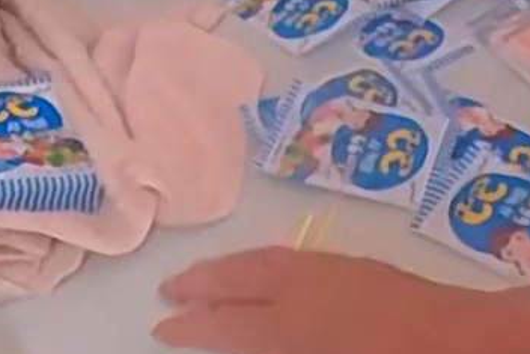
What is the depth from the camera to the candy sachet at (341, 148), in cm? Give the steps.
Edge pixels: (275, 110), (432, 170)
Physical size across the line of sight ≈ 9.5 cm
Size in pixels = sqrt((432 - 275)^2 + (170 - 110)^2) = 168 px
Focal length ≈ 980 px
Distance = focal length * physical size / size in pixels = 980 * 9.5 / 168 = 55.4 cm
